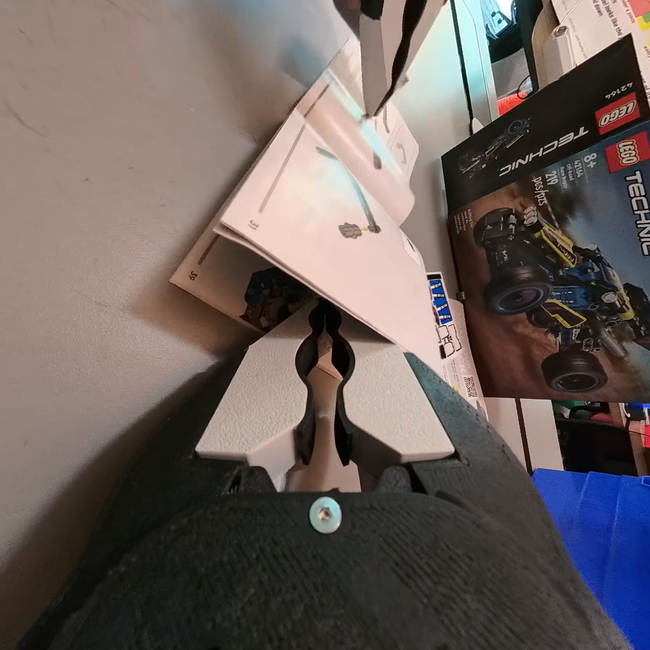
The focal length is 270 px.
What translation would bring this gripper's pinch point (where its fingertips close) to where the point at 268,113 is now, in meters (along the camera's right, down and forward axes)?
(-0.031, -0.104, 0.000)

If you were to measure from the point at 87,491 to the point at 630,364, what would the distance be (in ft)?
1.022

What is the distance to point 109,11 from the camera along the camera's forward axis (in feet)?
0.352

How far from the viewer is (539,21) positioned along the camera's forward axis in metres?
0.310

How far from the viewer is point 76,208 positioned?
0.092 metres

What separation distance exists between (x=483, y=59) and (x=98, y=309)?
72.2 centimetres

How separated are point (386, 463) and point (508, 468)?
2.7 centimetres

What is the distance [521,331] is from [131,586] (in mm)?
286

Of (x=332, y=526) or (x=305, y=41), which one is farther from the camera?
(x=305, y=41)

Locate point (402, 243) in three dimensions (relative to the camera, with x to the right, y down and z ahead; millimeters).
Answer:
(43, -45, 151)

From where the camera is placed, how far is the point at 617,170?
19.3 centimetres

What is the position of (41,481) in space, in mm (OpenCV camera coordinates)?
(-81, 45, 78)

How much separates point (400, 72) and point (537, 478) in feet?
1.411

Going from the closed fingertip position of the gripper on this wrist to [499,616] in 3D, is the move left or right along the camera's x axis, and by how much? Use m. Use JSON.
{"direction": "right", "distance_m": 0.025}

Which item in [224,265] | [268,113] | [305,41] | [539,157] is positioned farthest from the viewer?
[539,157]

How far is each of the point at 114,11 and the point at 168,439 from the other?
0.541 ft

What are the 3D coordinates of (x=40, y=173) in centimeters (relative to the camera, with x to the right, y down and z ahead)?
(-9.1, -4.9, 8.7)

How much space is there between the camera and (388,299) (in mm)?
114

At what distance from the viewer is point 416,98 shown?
11.17 inches

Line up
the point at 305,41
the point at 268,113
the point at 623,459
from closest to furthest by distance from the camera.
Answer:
the point at 268,113, the point at 305,41, the point at 623,459

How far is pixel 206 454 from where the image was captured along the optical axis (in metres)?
0.064

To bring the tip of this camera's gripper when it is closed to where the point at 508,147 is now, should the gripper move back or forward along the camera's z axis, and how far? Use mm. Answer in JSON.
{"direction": "forward", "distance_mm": 92}

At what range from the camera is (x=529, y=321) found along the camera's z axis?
236mm

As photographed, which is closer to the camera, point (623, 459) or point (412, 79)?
point (412, 79)

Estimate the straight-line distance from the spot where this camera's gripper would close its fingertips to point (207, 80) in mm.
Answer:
120

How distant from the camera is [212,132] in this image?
12.9cm

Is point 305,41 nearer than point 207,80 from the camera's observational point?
No
